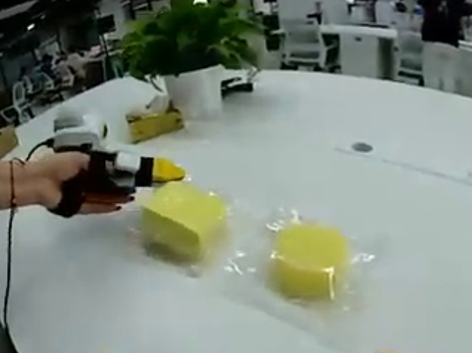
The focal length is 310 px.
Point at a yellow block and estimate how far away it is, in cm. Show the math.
Location: (309, 258)
Edges: (272, 261), (348, 261)
Size in the image = 348 - 272 = 76 px
Physical size ≈ 7.5 cm
Distance = focal length × physical size / size in the image = 310 × 7.5 / 76 = 30.6 cm
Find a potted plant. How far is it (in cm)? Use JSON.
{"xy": [184, 46], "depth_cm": 62.0}
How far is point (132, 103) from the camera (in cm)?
105.4
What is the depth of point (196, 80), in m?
0.702
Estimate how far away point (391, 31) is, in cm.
243.6
